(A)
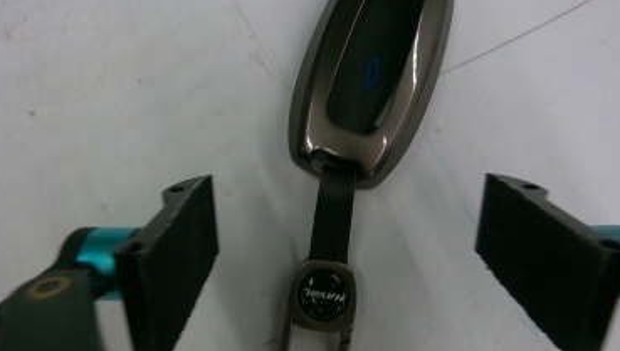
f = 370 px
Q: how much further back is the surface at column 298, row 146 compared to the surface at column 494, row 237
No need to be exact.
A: 1 in.
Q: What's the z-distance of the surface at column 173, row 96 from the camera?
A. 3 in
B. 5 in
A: B
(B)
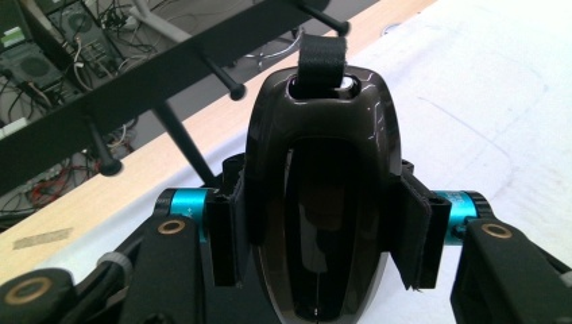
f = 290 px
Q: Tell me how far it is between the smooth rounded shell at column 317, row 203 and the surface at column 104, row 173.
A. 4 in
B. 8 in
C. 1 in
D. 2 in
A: A
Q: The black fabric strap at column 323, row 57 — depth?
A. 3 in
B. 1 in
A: A
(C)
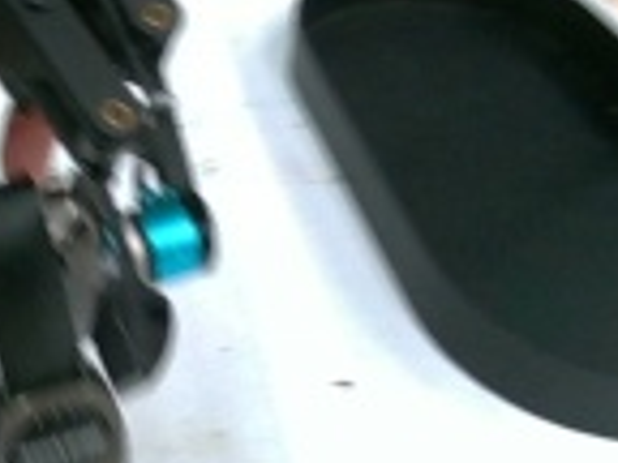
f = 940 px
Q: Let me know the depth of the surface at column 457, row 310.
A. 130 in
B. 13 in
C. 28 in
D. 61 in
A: B
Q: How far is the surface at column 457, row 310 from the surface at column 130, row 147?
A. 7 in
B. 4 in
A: A
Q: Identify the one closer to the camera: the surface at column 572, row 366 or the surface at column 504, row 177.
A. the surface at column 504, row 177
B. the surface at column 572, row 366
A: B
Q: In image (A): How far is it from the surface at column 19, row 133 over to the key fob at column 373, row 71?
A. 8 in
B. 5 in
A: B
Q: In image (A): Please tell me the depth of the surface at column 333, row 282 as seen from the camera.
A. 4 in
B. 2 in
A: A
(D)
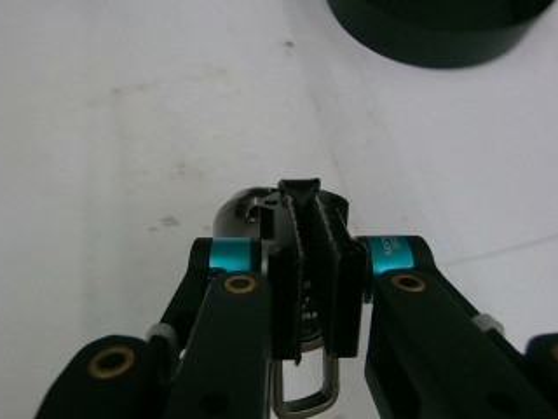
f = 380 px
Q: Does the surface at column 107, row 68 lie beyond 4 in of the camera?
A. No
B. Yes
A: B
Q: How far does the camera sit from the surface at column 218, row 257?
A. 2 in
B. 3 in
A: B
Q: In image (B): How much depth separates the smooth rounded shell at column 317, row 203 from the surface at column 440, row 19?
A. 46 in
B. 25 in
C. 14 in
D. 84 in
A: C
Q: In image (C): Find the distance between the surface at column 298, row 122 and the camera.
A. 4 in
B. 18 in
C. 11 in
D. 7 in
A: B
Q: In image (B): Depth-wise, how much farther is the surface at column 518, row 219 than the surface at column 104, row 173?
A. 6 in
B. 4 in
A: A
